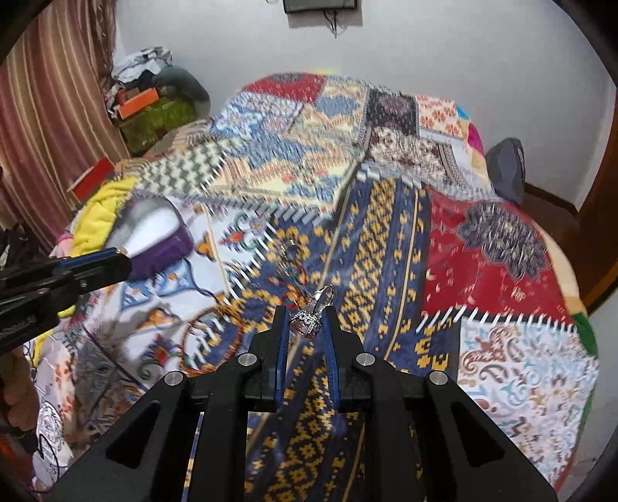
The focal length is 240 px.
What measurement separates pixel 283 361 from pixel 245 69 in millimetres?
1700

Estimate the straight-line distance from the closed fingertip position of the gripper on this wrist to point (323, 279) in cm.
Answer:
8.4

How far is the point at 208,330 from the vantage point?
176 millimetres

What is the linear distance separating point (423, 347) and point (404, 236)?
10.9 cm

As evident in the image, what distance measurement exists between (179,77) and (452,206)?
174.8cm

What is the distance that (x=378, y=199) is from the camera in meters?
0.226

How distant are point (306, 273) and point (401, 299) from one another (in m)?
0.087

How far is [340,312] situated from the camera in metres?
0.181

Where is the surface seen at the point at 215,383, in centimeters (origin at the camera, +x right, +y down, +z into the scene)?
(-2.7, 4.1, 6.5)

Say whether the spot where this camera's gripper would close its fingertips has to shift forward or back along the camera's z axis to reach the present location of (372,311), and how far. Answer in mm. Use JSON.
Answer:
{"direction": "forward", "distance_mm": 53}

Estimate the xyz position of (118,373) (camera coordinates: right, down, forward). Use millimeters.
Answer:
(-156, 101, 140)

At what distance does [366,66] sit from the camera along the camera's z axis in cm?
99.8

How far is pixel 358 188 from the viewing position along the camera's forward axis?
0.762ft

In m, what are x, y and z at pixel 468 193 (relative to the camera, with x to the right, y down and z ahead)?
(0.264, -0.098, 0.300)

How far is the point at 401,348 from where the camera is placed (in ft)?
0.475

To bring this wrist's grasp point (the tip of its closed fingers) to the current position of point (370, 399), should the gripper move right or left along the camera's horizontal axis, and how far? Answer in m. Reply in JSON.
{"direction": "right", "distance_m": 0.021}

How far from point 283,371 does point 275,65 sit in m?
1.612

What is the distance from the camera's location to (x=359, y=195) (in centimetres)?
23.0

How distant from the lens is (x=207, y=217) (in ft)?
0.854

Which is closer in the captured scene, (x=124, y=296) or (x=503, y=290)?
(x=503, y=290)

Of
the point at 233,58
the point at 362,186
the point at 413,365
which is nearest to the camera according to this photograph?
the point at 413,365

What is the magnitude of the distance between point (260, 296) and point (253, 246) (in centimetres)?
6.0

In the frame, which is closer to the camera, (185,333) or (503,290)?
(503,290)

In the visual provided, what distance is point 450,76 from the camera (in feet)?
2.765

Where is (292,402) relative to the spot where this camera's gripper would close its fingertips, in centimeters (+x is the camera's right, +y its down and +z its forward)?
(-0.7, 6.0, 0.7)

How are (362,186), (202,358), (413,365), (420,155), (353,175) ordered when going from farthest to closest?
1. (420,155)
2. (353,175)
3. (362,186)
4. (202,358)
5. (413,365)

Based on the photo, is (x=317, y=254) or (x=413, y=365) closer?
(x=413, y=365)
